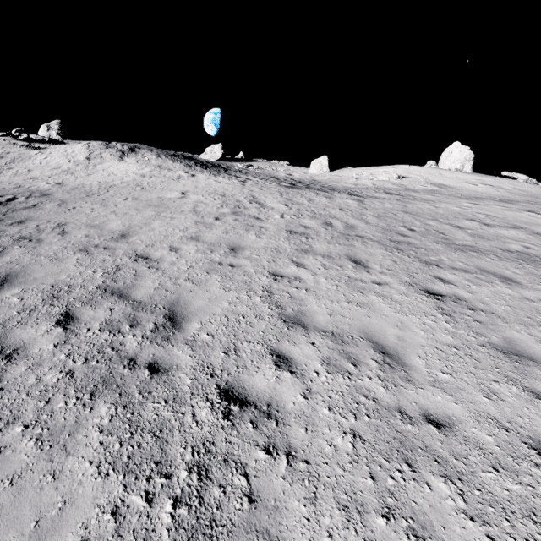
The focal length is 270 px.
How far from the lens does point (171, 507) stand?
2648mm

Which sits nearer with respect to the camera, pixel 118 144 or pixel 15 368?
pixel 15 368

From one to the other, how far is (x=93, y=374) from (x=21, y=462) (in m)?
1.24

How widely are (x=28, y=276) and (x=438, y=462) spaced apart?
868 centimetres

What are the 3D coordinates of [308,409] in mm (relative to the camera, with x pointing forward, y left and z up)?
(3746, -533, -1926)

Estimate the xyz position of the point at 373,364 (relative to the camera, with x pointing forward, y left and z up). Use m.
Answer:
(4.60, -1.75, -1.60)

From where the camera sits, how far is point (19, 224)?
985 cm

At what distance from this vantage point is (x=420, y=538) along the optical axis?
2.55m

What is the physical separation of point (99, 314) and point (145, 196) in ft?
41.5

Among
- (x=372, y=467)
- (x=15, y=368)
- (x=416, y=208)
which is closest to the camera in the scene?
(x=372, y=467)

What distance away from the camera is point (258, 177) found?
27.8 m

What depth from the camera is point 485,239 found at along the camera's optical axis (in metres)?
11.3

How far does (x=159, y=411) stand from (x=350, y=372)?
2904 mm

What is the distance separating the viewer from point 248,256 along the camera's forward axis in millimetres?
8711

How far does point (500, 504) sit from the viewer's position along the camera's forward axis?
9.30ft

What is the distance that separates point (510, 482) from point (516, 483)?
0.05 meters

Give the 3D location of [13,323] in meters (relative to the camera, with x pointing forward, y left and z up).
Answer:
(4.89, 4.64, -0.96)

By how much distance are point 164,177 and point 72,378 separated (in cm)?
2147

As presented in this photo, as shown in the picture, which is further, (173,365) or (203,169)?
(203,169)

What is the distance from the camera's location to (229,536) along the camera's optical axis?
8.17 ft

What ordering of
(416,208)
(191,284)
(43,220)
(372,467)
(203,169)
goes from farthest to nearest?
(203,169) → (416,208) → (43,220) → (191,284) → (372,467)

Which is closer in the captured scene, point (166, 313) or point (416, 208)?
point (166, 313)

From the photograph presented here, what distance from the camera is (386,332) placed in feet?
17.9
